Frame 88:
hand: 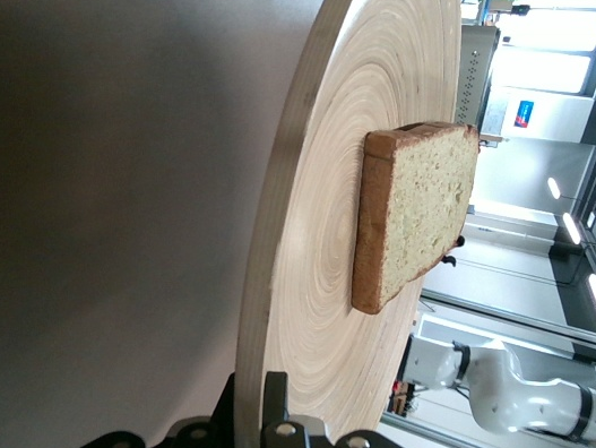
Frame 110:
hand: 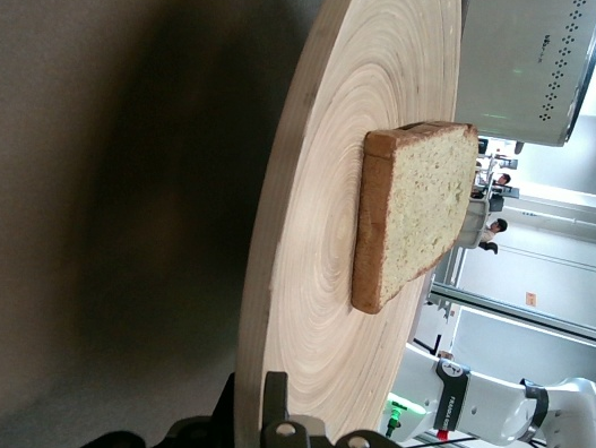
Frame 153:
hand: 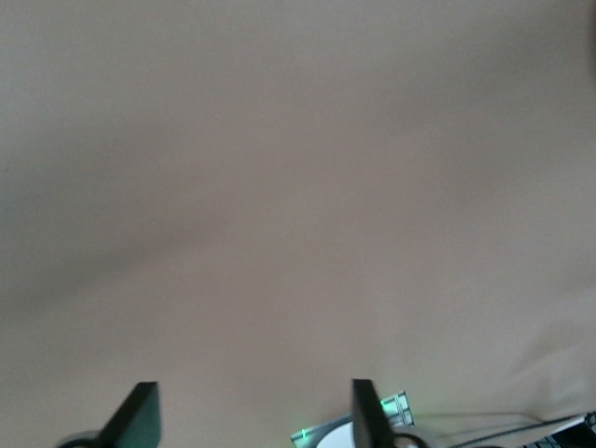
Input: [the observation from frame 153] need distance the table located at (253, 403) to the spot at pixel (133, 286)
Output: 25.7 centimeters
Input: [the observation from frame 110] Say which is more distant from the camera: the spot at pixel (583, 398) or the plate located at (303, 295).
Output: The spot at pixel (583, 398)
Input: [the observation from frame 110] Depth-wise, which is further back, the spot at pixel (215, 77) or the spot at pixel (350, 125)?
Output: The spot at pixel (350, 125)
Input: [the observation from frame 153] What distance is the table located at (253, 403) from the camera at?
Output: 63.4 centimeters
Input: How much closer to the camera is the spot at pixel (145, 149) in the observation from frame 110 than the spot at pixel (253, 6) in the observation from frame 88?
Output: 17.8 centimeters
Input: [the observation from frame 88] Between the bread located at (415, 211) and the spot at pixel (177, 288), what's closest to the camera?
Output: The bread located at (415, 211)
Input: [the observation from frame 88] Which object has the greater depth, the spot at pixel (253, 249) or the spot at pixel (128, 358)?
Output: The spot at pixel (128, 358)
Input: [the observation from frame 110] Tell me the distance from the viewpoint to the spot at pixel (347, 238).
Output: 22.4 centimeters
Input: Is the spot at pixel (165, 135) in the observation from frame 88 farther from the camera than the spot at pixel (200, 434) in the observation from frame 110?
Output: Yes
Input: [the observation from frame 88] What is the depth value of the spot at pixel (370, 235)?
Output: 24.0 centimeters
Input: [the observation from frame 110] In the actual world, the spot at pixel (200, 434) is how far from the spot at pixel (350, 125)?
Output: 13.7 centimeters
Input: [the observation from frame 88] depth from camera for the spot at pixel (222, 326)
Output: 38.5 centimeters
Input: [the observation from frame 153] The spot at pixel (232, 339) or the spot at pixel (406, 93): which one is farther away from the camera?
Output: The spot at pixel (232, 339)
